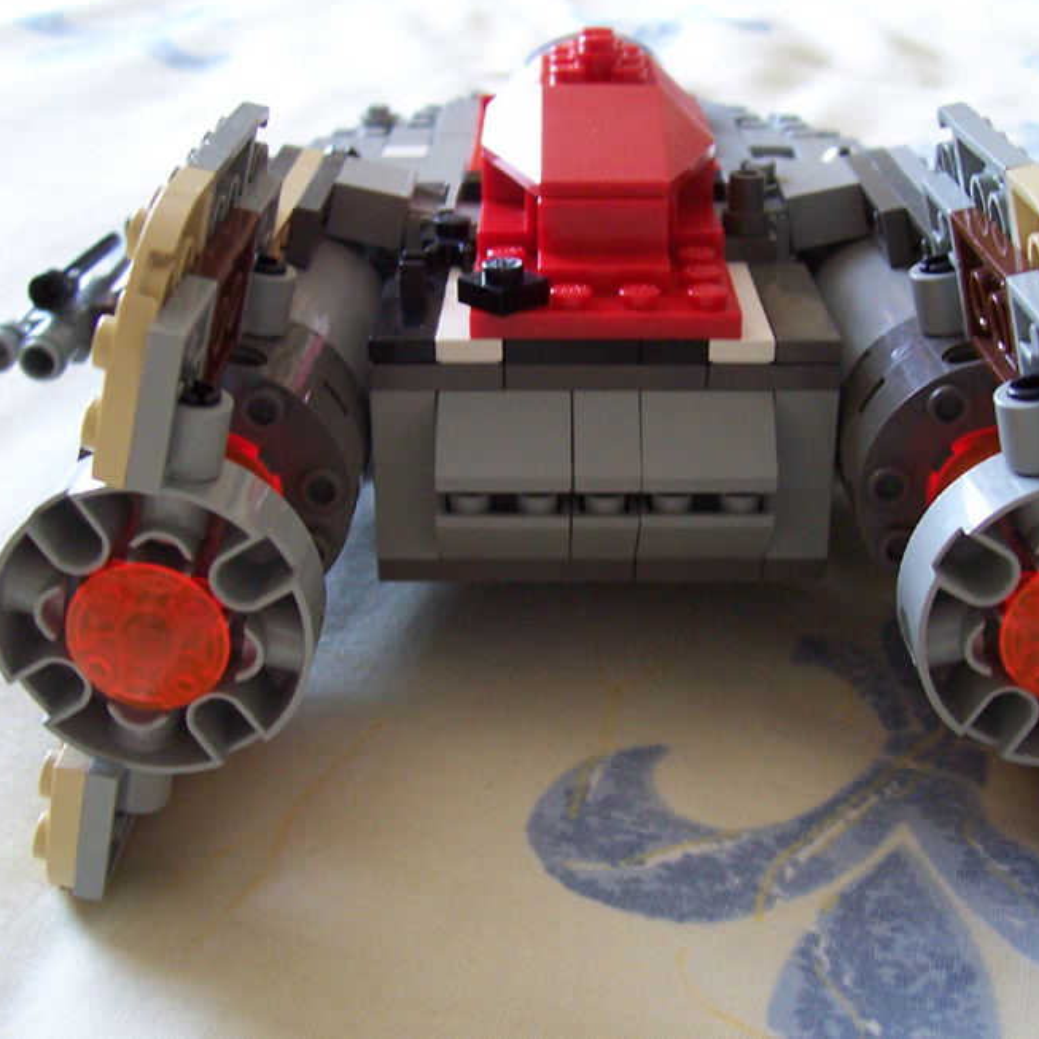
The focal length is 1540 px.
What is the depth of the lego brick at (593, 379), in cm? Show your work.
Endpoints: (505, 377), (705, 377)
Physical span ≈ 2.5 cm
Apparent span = 705 − 505 = 200 px
Distance from the camera = focal length × physical span / apparent span = 1540 × 2.5 / 200 = 19.2 cm
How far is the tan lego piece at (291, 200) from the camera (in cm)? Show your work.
Endpoints: (307, 147), (278, 257)
Physical span ≈ 1.6 cm
Apparent span = √((307 − 278)² + (257 − 147)²) = 114 px
Distance from the camera = focal length × physical span / apparent span = 1540 × 1.6 / 114 = 21.6 cm
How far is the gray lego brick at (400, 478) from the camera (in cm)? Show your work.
Endpoints: (401, 390), (404, 567)
Physical span ≈ 2.2 cm
Apparent span = √((404 − 401)² + (567 − 390)²) = 177 px
Distance from the camera = focal length × physical span / apparent span = 1540 × 2.2 / 177 = 19.1 cm
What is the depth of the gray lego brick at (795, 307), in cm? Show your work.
Endpoints: (784, 262), (812, 364)
Physical span ≈ 1.4 cm
Apparent span = √((812 − 784)² + (364 − 262)²) = 106 px
Distance from the camera = focal length × physical span / apparent span = 1540 × 1.4 / 106 = 20.3 cm
